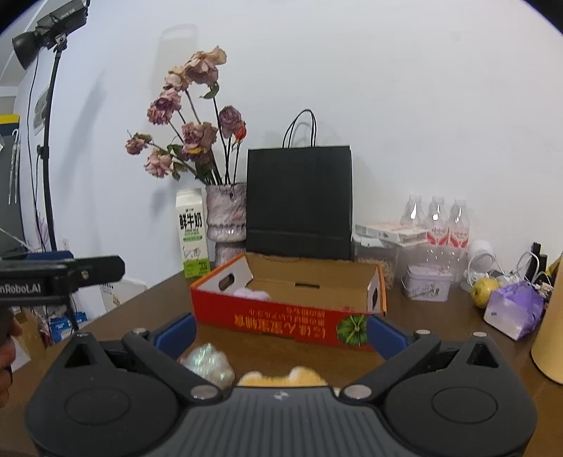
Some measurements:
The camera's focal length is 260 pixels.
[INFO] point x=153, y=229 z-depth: 90.2cm
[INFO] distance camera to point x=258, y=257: 63.2cm
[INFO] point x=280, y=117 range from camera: 64.6cm
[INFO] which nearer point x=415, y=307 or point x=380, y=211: point x=415, y=307
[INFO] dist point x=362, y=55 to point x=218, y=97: 44.1cm
